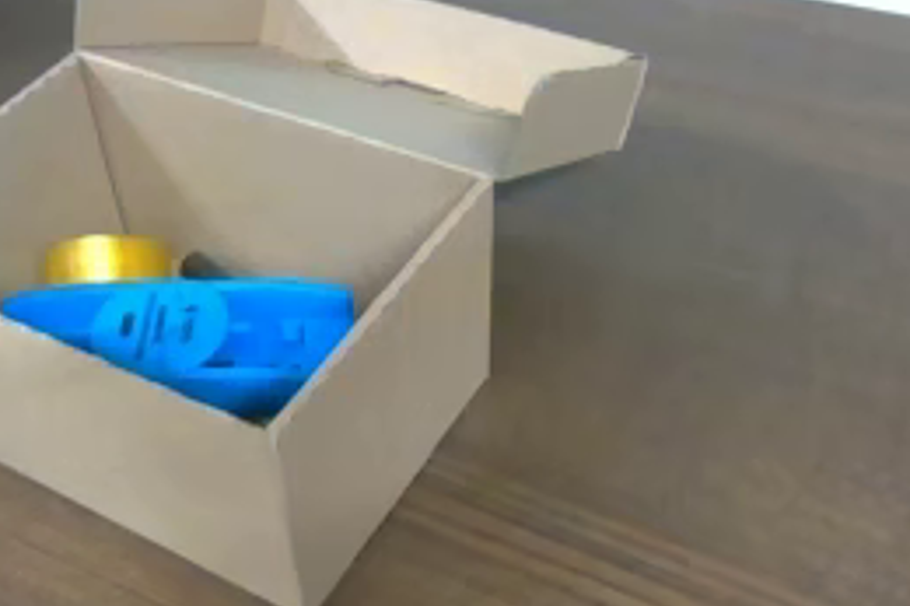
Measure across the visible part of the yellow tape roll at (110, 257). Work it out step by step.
Actual size ≈ 5.3 cm
Edges: (47, 259), (173, 259)
Apparent size = 173 − 47 = 126 px
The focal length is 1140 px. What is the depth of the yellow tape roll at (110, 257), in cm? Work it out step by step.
Distance = focal length × actual size ÷ apparent size = 1140 × 5.3 ÷ 126 = 48.0 cm
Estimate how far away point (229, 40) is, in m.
0.547
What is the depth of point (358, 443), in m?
0.382
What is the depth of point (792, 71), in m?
0.592
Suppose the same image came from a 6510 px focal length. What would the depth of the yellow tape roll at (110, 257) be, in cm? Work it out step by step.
Distance = focal length × actual size ÷ apparent size = 6510 × 5.3 ÷ 126 = 273.8 cm
